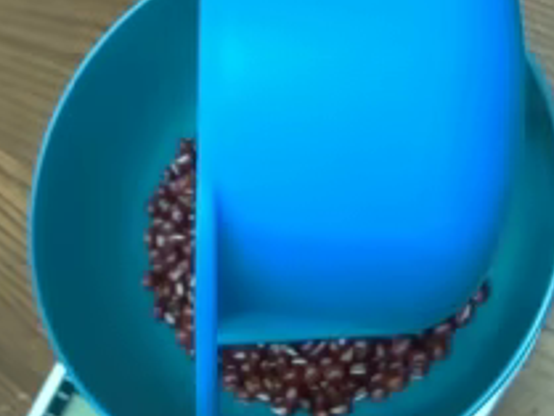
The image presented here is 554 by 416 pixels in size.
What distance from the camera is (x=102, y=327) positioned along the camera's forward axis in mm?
291

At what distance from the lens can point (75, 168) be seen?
295 mm

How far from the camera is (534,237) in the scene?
250 mm

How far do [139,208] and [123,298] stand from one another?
0.117ft

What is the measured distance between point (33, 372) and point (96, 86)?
0.504ft

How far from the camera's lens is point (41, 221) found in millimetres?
281

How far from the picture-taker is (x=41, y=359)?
0.382m

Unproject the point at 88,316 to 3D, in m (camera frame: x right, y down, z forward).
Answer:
(-0.063, 0.036, 0.287)

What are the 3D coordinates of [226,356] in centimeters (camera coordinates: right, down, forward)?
(-1.8, 5.2, 30.1)

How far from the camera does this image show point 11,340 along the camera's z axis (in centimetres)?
38.9

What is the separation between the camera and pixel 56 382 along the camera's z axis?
0.356 m

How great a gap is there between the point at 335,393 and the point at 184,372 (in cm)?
5.4

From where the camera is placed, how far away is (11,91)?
0.421 meters

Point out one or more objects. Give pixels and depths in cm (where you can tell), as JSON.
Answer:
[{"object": "bowl", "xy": [91, 218], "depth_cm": 30.3}, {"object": "scoop", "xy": [364, 112]}]
